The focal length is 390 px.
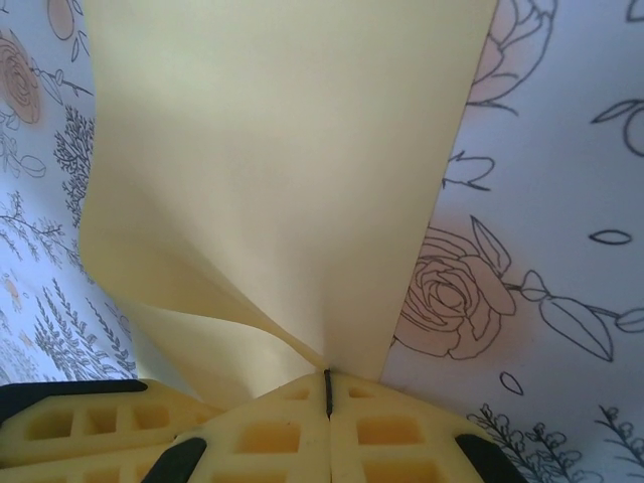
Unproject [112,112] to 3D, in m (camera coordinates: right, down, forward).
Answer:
(-0.057, -0.034, 0.104)

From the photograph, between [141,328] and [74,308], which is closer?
[141,328]

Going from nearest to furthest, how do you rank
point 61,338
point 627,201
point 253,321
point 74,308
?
point 627,201 → point 253,321 → point 74,308 → point 61,338

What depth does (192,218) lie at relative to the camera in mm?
100

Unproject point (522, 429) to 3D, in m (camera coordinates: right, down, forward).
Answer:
(0.035, 0.033, 0.069)

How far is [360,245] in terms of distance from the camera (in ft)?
0.243

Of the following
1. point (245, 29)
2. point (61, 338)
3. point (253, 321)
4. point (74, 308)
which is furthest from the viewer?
point (61, 338)

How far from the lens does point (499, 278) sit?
6.1cm

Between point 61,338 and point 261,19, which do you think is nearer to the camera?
point 261,19

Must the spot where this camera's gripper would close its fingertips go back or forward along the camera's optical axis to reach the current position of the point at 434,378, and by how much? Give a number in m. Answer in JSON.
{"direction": "back", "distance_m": 0.018}

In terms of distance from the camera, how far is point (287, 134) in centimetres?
7.4

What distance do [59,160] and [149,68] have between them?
6.6 centimetres

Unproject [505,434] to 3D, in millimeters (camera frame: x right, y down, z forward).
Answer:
(33, 35, 71)

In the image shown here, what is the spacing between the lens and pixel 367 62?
0.199 feet

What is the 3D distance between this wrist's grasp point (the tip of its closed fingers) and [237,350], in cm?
3.1

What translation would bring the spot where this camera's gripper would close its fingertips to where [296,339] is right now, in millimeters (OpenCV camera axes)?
(-8, -12, 1)

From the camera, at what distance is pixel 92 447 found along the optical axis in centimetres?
9.8

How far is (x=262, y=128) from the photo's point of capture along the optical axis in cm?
7.7

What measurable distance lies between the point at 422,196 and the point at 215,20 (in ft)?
0.168

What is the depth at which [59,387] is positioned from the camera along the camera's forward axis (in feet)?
0.371

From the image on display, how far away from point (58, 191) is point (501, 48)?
0.149 m

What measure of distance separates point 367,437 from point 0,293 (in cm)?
26.8

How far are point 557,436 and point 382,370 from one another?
0.032 meters

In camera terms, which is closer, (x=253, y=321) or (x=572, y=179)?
(x=572, y=179)

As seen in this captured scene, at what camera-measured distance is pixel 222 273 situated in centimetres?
10.1

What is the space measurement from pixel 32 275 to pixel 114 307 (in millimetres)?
78

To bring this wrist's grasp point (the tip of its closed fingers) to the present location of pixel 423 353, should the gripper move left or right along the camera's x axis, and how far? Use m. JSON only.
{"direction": "right", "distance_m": 0.018}
